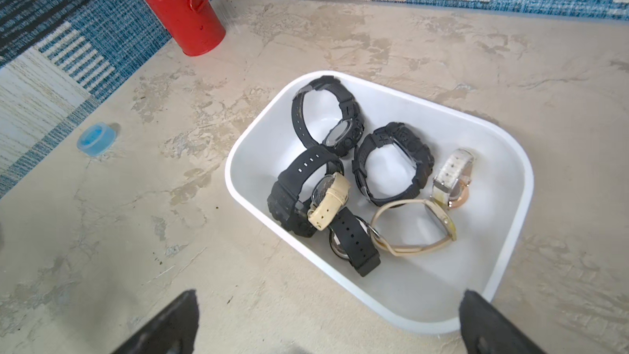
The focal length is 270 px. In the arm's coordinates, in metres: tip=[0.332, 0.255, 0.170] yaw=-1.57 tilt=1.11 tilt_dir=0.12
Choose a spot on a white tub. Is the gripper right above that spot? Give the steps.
White tub: pixel (414, 289)
Spot straight below the gripper: (374, 345)
Gap right in the image ~ 0.038 m
Gap up in the image ~ 0.038 m
Image right, in the arm's axes = (cos(yaw), sin(yaw)) = (cos(-1.57), sin(-1.57)) = (0.001, -1.000)
Image up, in the arm's axes = (-sin(yaw), cos(yaw)) = (1.000, 0.001)
Move = gap right * image right + gap up * image up = 0.038 * (0.001, -1.000) + 0.038 * (1.000, 0.001) = (0.038, -0.038) m
Target = tip + move = (0.332, 0.255) + (0.038, -0.038) = (0.370, 0.217) m
Distance to move = sqrt(0.038**2 + (-0.038)**2) = 0.054 m
Lined up (within 0.02 m)? 0.054 >= 0.02, so no
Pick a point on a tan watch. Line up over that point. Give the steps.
Tan watch: pixel (330, 197)
Spot straight below the gripper: (374, 345)
Gap right in the image ~ -0.022 m
Gap up in the image ~ 0.095 m
Image right, in the arm's axes = (cos(yaw), sin(yaw)) = (cos(-1.57), sin(-1.57)) = (0.001, -1.000)
Image up, in the arm's axes = (-sin(yaw), cos(yaw)) = (1.000, 0.001)
Move = gap right * image right + gap up * image up = -0.022 * (0.001, -1.000) + 0.095 * (1.000, 0.001) = (0.095, 0.022) m
Target = tip + move = (0.332, 0.255) + (0.095, 0.022) = (0.427, 0.277) m
Distance to move = sqrt(0.095**2 + 0.022**2) = 0.098 m
Already lined up (within 0.02 m)? 0.098 >= 0.02, so no
